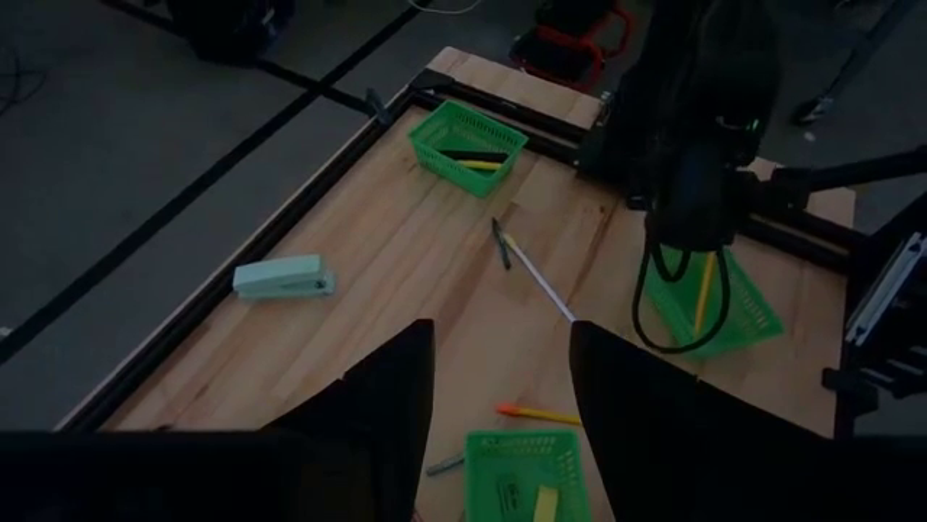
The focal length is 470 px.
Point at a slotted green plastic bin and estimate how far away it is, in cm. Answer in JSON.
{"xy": [455, 129], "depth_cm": 77.0}
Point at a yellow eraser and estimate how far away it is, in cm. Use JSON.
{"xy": [548, 499], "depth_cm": 48.1}
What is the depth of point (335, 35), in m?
2.40
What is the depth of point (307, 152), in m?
1.93
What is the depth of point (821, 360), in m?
0.59
